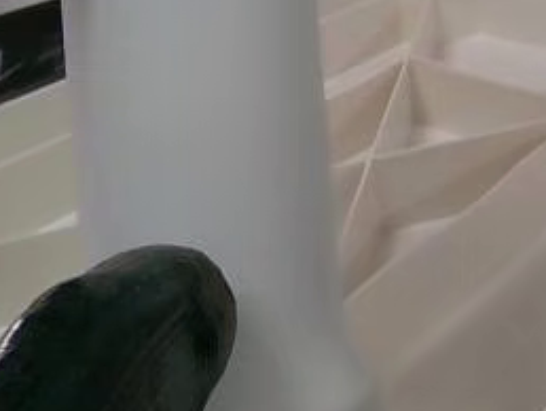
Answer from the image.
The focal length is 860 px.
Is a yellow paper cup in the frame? no
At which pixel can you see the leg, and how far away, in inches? (202, 181), 4 inches
